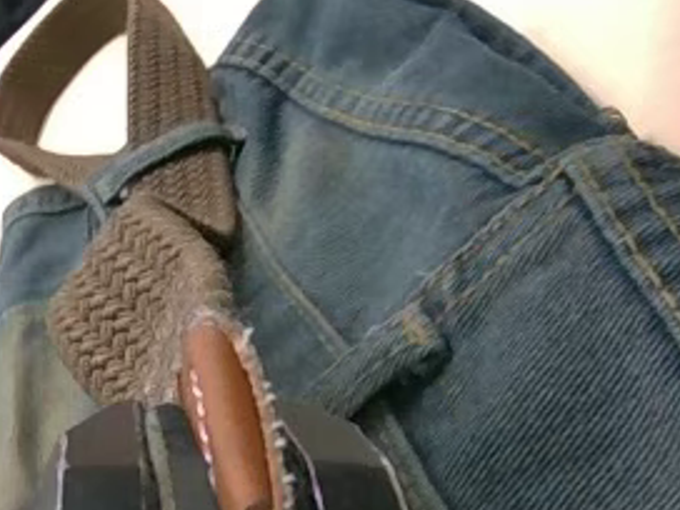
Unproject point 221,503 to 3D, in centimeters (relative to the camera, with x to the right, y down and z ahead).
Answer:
(-0.8, 1.7, 6.8)

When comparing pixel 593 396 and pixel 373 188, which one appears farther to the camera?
pixel 373 188

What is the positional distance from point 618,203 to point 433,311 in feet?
0.13

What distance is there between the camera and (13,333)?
33.1cm

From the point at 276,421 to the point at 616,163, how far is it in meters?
0.15

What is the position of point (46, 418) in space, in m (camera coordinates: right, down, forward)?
(-0.092, 0.051, 0.297)

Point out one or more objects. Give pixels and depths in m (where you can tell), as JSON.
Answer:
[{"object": "braided belt", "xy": [141, 263]}, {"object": "denim shorts", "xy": [563, 413], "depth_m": 0.182}]

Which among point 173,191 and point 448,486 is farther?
point 173,191

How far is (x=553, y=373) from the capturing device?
18.9 centimetres

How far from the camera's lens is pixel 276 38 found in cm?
34.6

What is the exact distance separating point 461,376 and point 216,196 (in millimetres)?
120

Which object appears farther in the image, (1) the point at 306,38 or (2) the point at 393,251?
(1) the point at 306,38

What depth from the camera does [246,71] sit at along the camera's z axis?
0.34 meters

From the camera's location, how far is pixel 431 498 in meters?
0.18

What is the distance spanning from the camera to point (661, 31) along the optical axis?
0.26 m

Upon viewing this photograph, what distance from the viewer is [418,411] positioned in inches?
7.78

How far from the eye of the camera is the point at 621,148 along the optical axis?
20.9cm

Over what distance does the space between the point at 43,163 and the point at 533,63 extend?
0.21 meters
